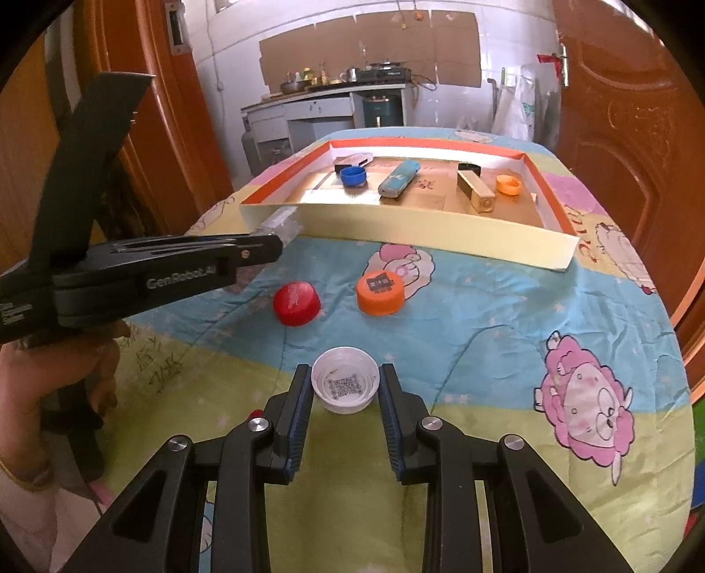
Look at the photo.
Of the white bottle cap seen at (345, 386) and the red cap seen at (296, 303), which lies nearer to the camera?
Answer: Should be the white bottle cap.
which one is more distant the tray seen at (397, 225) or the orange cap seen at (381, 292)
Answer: Looks like the tray.
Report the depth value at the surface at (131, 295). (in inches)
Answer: Maybe 2.8 in.
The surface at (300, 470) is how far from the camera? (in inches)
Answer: 4.2 in or so.
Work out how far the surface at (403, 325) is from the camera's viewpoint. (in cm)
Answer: It's about 15.5 cm away.
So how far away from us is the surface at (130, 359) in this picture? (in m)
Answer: 0.164 m from the camera.
